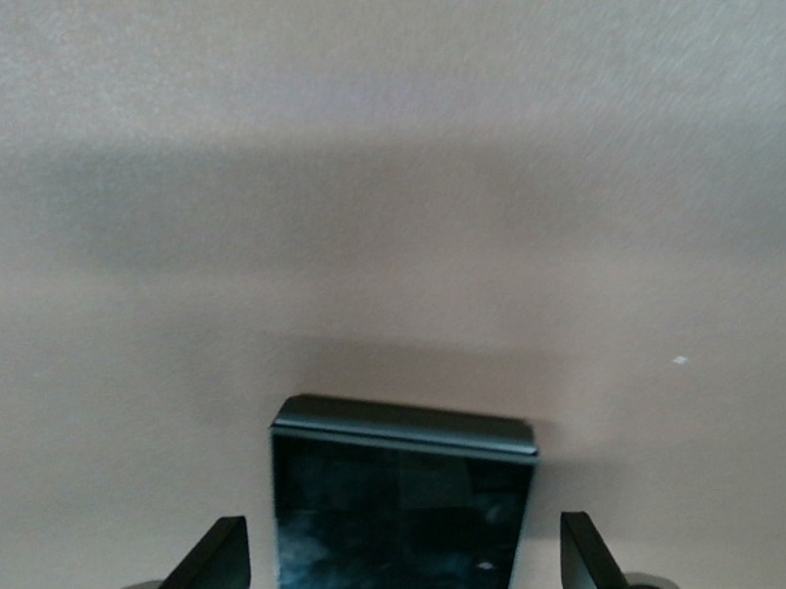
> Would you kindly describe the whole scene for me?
A dark, boxy object with a glossy black face sits on a plain greyish-beige surface, partly cut off by the bottom of the photo. The dark tips of a gripper's two fingers show on either side of it. Soft shadows fall across the surface, and there is a tiny white speck off to the right.
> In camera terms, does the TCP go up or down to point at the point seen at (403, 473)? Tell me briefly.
Shift up.
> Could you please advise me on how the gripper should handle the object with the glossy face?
Grip it gently by its opposite side edges, and avoid pressing on or scratching the glossy face.
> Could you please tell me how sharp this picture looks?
Somewhat soft and grainy.
